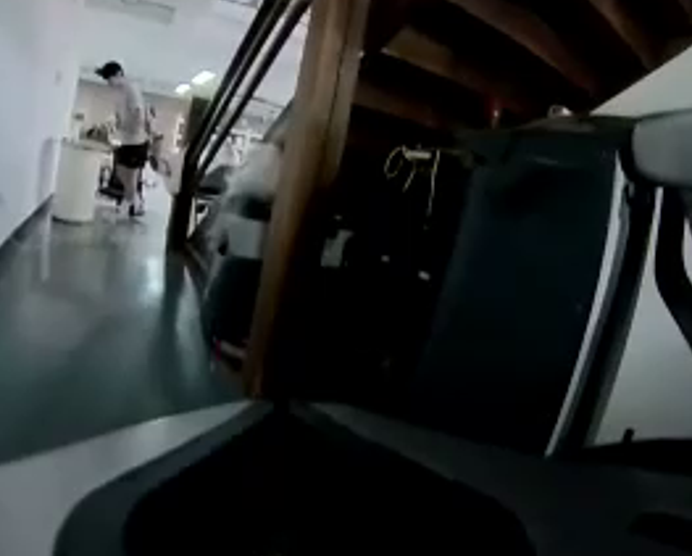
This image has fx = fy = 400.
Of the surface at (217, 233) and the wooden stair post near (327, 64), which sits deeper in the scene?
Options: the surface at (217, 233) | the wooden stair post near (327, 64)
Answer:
the surface at (217, 233)
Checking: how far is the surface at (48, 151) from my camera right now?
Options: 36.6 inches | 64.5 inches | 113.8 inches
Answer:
113.8 inches
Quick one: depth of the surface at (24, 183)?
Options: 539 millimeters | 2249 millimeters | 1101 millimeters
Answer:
2249 millimeters
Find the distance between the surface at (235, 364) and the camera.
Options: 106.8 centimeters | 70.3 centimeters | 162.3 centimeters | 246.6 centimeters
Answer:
162.3 centimeters
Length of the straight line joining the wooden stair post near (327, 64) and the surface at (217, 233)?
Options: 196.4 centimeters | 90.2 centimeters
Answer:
90.2 centimeters
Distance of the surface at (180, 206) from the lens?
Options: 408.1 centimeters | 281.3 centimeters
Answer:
281.3 centimeters
